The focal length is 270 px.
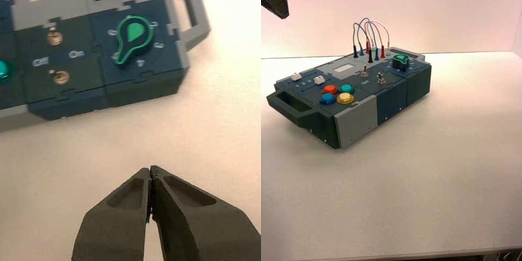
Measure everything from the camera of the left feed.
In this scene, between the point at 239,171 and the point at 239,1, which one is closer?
the point at 239,171

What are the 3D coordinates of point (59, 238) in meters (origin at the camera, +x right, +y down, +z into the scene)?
(-0.104, 0.158, 0.395)

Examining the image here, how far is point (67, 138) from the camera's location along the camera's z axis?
1.357 feet

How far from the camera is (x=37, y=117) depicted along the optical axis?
0.373 metres

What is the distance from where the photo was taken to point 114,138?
0.409 meters

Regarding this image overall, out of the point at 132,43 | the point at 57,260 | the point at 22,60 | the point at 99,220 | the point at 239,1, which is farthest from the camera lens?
the point at 239,1

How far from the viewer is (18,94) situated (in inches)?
13.21

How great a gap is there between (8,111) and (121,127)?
0.522 feet

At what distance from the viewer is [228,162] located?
39.3 cm

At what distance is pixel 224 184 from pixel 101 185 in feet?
0.599

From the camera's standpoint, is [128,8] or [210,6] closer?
[128,8]

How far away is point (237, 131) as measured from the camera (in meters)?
0.399

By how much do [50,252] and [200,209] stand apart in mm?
369

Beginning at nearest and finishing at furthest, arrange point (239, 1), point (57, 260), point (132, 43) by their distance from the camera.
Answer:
point (132, 43), point (57, 260), point (239, 1)

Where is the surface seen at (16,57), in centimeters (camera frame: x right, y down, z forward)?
(-14.5, -9.4, 34.2)

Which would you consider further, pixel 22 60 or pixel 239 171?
pixel 239 171

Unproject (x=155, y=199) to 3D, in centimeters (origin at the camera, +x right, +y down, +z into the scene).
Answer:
(1.2, 3.3, 12.6)

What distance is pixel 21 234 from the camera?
399mm

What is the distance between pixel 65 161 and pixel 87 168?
3.5 centimetres

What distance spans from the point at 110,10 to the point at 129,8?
0.024 metres

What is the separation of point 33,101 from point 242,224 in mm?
306

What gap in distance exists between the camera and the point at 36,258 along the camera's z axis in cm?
39.3

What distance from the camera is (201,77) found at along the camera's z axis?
16.28 inches
